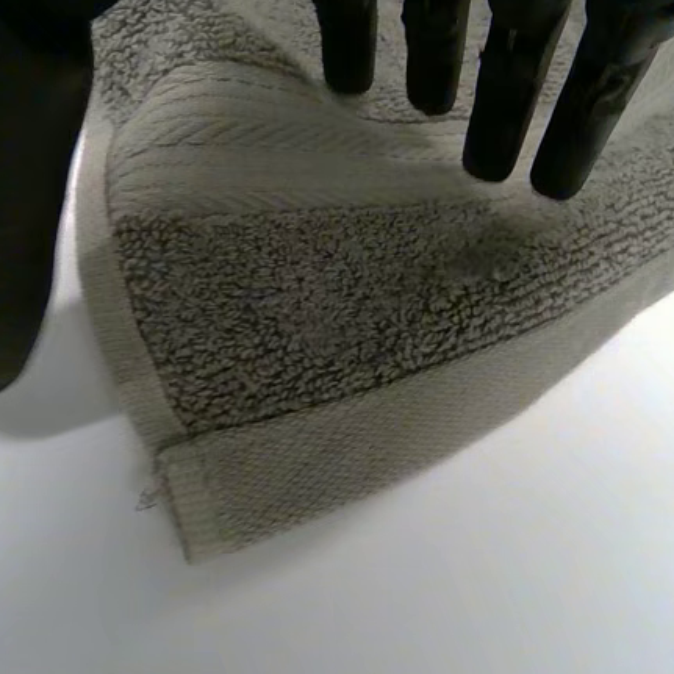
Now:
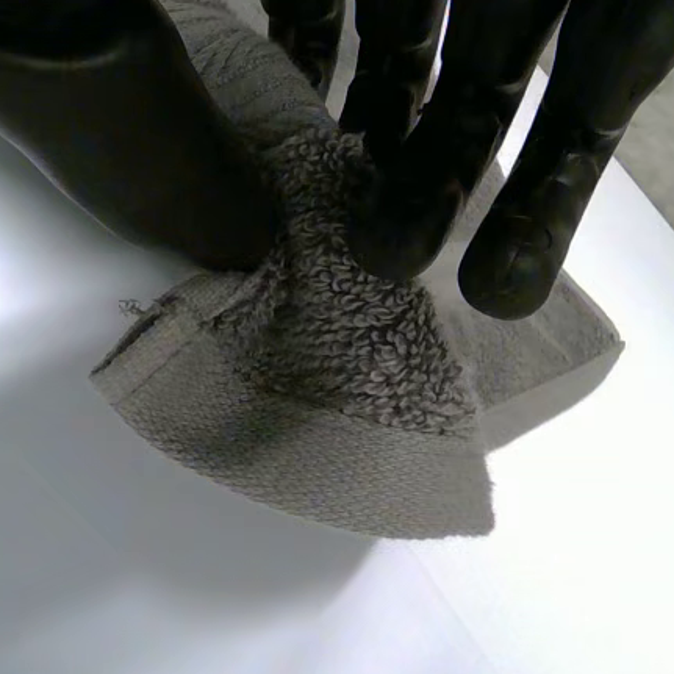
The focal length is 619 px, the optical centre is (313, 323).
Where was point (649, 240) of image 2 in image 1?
out of view
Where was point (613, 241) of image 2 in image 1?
out of view
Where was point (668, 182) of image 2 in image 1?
out of view
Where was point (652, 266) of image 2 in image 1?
out of view
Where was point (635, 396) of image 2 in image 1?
out of view
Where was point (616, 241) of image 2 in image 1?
out of view
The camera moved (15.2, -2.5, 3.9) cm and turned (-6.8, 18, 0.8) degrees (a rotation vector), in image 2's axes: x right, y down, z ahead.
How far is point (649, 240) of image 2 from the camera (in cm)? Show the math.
In image 1: out of view, so can't triangulate
Estimated depth: about 56.4 cm
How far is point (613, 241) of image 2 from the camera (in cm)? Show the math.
In image 1: out of view, so can't triangulate
Estimated depth: about 51.6 cm
